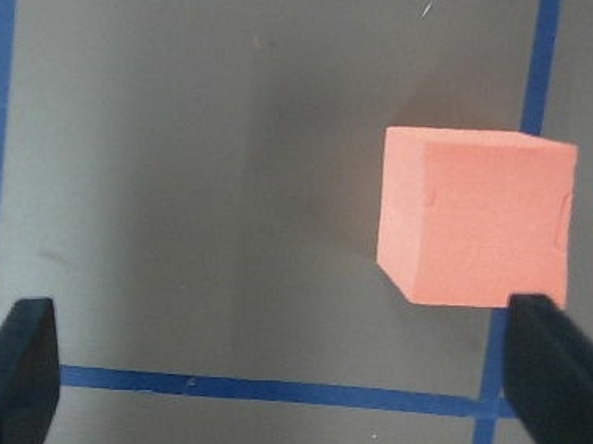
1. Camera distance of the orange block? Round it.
28 cm from the camera.
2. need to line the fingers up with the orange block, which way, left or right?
Should be right.
